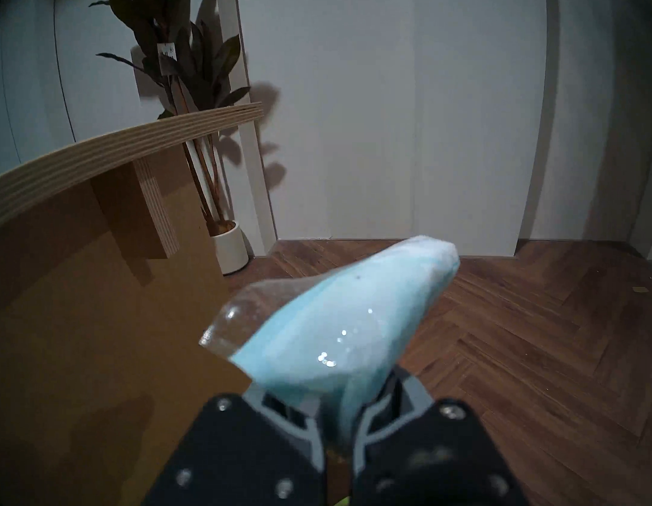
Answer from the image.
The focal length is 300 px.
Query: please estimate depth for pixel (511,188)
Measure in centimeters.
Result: 120.9
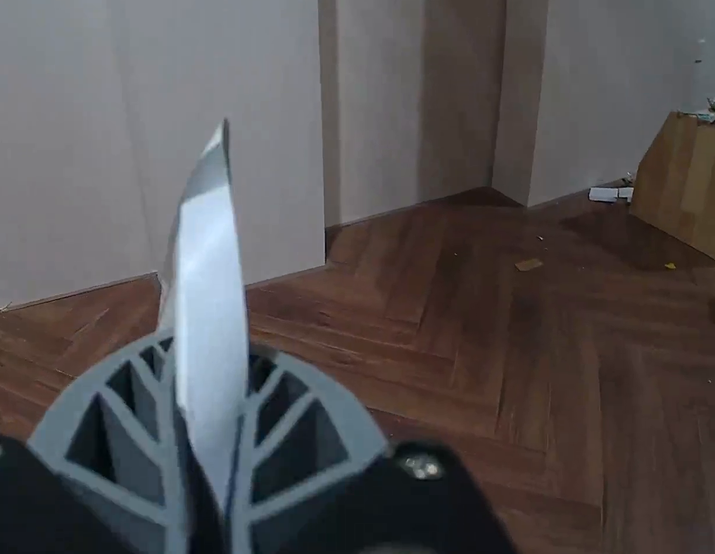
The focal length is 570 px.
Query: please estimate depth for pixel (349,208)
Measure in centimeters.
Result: 198.3
